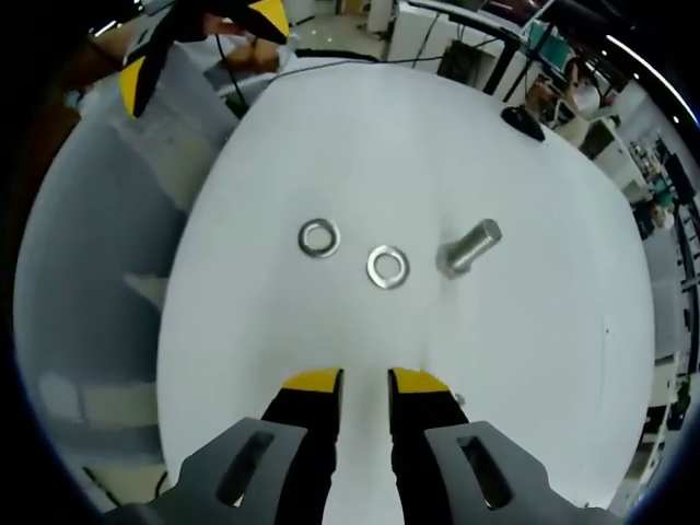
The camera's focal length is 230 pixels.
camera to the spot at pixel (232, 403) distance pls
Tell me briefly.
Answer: 5.6 inches.
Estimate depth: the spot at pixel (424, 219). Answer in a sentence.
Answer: The spot at pixel (424, 219) sits about 8.2 inches away.
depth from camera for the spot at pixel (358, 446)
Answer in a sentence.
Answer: It's about 5.6 inches away.
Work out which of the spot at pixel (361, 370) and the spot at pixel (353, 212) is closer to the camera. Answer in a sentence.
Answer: I'd say the spot at pixel (361, 370).
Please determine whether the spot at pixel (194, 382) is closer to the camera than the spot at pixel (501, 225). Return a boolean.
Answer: true
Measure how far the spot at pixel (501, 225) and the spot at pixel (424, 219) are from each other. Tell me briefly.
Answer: About 3.8 inches apart.
